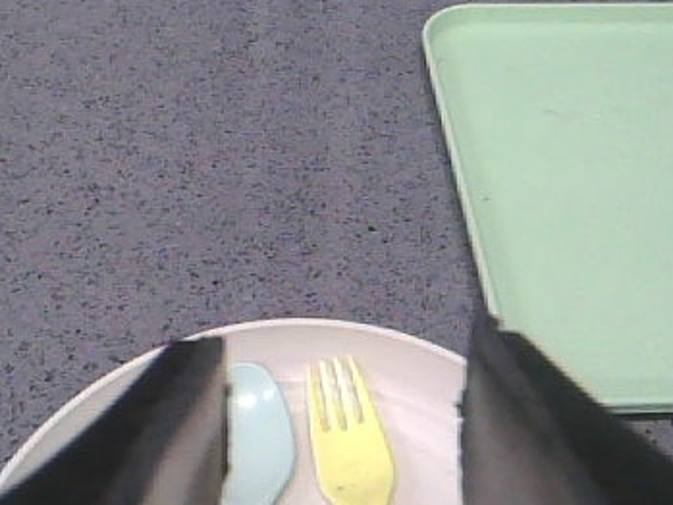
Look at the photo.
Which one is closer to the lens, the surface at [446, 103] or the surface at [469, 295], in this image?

The surface at [469, 295]

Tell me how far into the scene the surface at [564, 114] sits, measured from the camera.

18.6 in

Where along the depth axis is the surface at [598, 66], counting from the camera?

19.8 in

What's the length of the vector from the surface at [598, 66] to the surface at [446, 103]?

3.7 in

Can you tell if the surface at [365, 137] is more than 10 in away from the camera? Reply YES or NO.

YES

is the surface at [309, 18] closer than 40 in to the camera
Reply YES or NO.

YES

